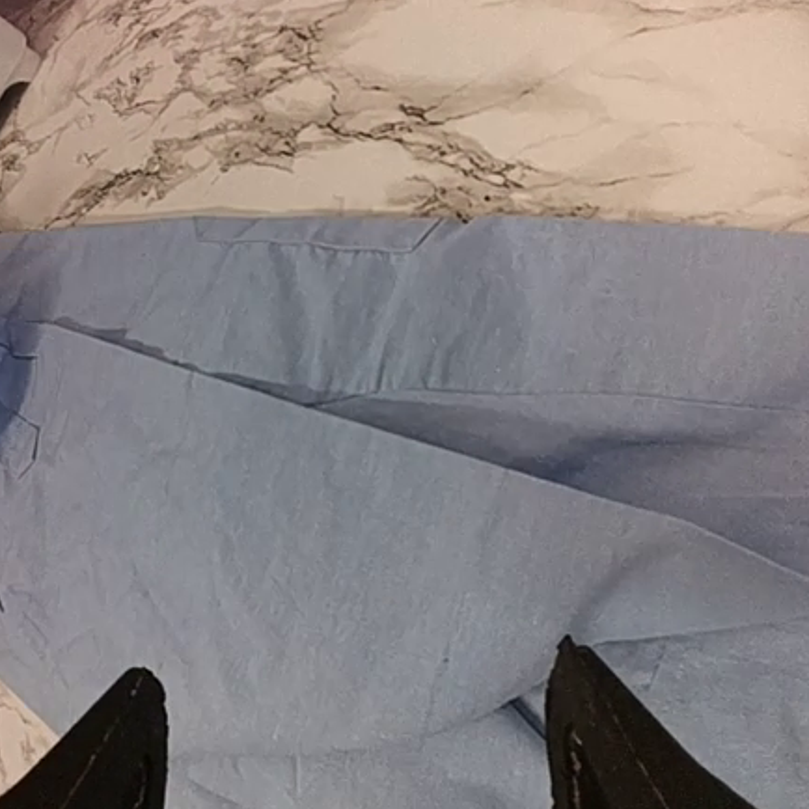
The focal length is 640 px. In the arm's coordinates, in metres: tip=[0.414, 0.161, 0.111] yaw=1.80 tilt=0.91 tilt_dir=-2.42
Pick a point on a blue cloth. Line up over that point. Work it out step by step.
Blue cloth: pixel (312, 468)
Where the gripper would land: (505, 643)
Gap right in the picture: about -0.066 m
Gap up in the picture: about 0.057 m
Picture right, in the arm's axes = (cos(yaw), sin(yaw)) = (cos(1.80), sin(1.80)) = (-0.227, 0.974)
Picture up, in the arm's axes = (-sin(yaw), cos(yaw)) = (-0.974, -0.227)
Move = gap right * picture right + gap up * picture up = -0.066 * (-0.227, 0.974) + 0.057 * (-0.974, -0.227) = (-0.041, -0.077) m
Goal = tip + move = (0.414, 0.161) + (-0.041, -0.077) = (0.373, 0.084) m
Distance to move = sqrt((-0.041)^2 + (-0.077)^2) = 0.087 m
Lined up already (within 0.02 m)? 0.087 >= 0.02, so no
